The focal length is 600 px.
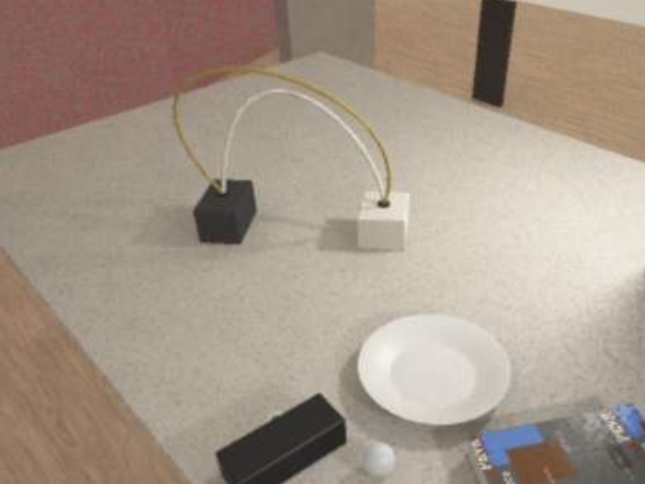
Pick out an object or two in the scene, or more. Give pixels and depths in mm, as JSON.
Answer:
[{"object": "block", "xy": [281, 448], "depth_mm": 685}]

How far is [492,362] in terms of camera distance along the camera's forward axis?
82.0 cm

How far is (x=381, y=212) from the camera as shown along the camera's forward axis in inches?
42.20

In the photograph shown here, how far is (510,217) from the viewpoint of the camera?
1155 millimetres

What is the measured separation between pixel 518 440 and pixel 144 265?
714 millimetres

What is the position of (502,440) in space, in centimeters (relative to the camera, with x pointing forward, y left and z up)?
(68.7, -21.5, -23.6)

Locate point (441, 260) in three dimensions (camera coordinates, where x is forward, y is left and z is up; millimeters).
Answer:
(1053, -211, -32)

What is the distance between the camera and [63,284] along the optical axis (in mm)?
1060

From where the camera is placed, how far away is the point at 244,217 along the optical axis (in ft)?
3.76

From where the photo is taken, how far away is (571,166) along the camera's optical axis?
1311mm

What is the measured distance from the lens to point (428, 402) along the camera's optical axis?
30.81 inches

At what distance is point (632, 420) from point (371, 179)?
2.486 ft

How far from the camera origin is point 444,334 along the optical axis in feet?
2.88
